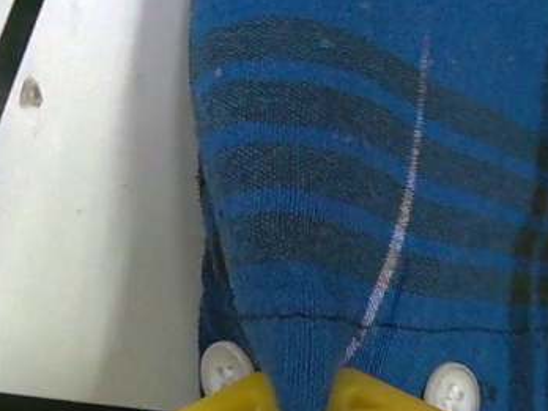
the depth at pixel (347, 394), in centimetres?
8.2 centimetres

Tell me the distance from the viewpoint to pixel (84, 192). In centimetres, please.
10.0 centimetres

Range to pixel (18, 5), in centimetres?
9.3 centimetres

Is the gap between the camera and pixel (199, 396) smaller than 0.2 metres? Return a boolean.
True

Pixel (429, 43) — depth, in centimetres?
12.4 centimetres

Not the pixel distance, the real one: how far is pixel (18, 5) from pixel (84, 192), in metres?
0.030 metres

